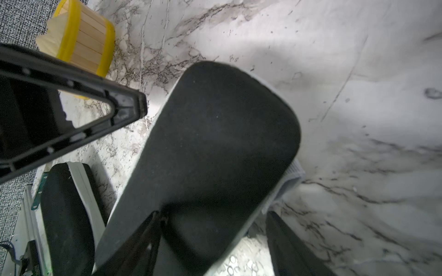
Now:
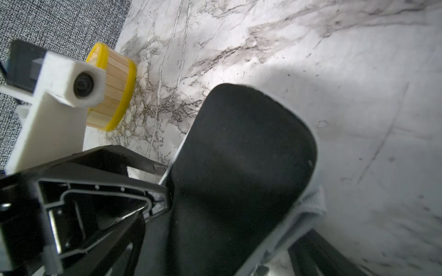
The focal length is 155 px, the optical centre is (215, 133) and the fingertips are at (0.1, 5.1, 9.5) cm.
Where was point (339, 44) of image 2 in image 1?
[317, 1]
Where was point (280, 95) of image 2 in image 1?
[263, 50]
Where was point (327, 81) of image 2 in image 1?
[304, 36]
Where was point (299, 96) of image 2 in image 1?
[280, 51]
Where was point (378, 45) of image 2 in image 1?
[348, 2]
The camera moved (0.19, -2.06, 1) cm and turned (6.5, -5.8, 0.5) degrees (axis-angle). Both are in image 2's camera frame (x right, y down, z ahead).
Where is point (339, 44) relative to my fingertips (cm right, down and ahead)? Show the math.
Match in image 1: (317, 1)
Lens distortion: small, but non-square pixels can throw off triangulation
Estimated depth ~ 9.7 cm
Right of the camera ~ 7.8 cm
Down from the camera ~ -5.2 cm
From the fingertips = (right, down, depth) - fingertips = (7.8, -5.2, 9.7) - (0.1, 5.1, 9.5) = (7.7, -10.3, 0.2) cm
Between the fingers? no
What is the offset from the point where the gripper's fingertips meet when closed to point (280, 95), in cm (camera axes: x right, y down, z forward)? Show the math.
Match in image 1: (263, 50)
Lens distortion: small, but non-square pixels can throw off triangulation
Estimated depth ~ 11.3 cm
Right of the camera ~ 4.8 cm
Down from the camera ~ -2.6 cm
From the fingertips = (right, down, depth) - fingertips = (4.8, -2.6, 11.3) - (0.1, 5.1, 9.5) = (4.7, -7.7, 1.8) cm
Between the fingers? no
